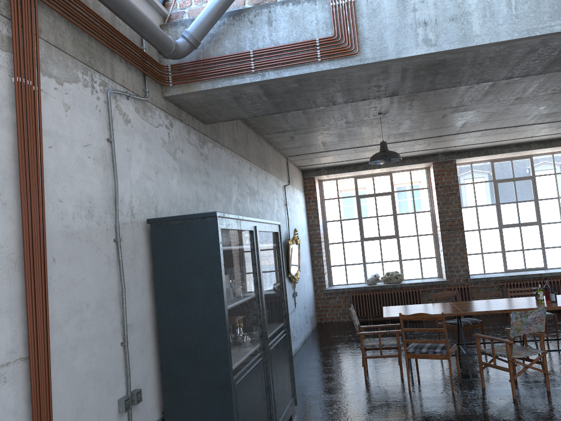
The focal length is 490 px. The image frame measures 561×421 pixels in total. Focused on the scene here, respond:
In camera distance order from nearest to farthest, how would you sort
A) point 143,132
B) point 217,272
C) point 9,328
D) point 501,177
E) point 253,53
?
point 9,328 < point 217,272 < point 143,132 < point 253,53 < point 501,177

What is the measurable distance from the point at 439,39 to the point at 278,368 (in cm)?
352

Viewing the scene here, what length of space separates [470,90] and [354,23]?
334 cm

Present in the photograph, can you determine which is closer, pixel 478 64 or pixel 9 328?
pixel 9 328

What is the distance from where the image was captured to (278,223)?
583 centimetres

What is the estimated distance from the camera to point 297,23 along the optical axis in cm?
415

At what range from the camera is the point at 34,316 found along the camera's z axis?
2435 millimetres

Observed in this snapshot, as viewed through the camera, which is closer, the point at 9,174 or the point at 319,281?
the point at 9,174

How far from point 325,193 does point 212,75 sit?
916 centimetres

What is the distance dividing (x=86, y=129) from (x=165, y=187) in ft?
3.82

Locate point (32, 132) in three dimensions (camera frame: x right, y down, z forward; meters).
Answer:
(-1.31, -0.41, 2.57)

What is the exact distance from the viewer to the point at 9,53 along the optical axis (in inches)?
99.4

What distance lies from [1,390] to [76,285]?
2.42 ft

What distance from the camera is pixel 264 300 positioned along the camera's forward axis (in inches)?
190

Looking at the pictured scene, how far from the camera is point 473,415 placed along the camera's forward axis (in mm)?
5216

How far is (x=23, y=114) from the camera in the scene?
2521mm

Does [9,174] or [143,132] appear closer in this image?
[9,174]

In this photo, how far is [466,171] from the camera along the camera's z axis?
12499mm

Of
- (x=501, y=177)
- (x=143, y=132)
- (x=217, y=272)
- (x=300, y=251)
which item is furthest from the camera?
(x=501, y=177)

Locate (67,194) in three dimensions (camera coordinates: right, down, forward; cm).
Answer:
(-126, -9, 287)

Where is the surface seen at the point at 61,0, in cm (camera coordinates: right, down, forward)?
(-133, -127, 294)

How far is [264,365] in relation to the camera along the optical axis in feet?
15.1

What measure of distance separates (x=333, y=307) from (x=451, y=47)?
913 centimetres
